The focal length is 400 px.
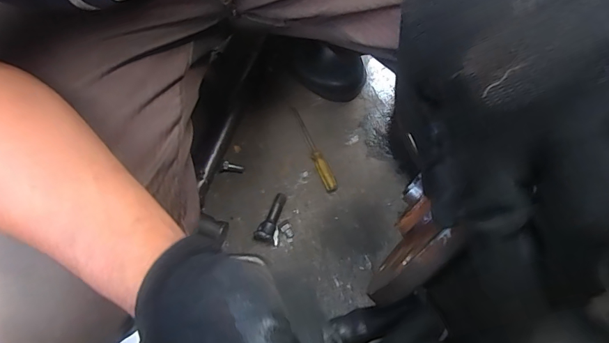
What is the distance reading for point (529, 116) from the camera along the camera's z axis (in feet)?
0.410

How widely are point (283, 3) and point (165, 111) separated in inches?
5.68

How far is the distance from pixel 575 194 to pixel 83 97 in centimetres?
32.0

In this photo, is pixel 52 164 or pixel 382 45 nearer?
pixel 52 164

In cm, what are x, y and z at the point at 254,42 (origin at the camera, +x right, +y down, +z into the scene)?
(-8.2, -21.1, 66.5)

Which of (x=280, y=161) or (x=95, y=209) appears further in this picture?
(x=280, y=161)

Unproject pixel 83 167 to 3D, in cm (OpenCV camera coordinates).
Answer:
(-12.8, -0.2, 23.4)

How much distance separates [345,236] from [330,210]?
0.147 ft

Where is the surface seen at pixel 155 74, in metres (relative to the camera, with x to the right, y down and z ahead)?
(-0.129, -0.084, 0.350)

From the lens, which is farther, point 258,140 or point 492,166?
point 258,140

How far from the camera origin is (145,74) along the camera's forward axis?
34.6 centimetres

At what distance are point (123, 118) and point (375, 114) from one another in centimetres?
44.1

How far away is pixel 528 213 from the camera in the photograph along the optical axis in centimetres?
13.5

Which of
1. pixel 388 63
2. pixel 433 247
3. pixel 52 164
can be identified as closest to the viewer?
pixel 433 247

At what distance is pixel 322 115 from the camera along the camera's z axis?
676 millimetres

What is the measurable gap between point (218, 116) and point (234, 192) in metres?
0.123

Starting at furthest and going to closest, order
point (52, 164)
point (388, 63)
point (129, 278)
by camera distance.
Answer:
1. point (388, 63)
2. point (52, 164)
3. point (129, 278)

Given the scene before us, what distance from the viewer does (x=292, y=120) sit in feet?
2.196

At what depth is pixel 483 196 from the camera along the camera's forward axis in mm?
143

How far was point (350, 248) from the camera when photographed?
1.998 ft

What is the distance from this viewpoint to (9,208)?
0.726 ft

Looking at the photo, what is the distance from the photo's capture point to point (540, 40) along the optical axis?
12.1 cm

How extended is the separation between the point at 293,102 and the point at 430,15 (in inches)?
21.17
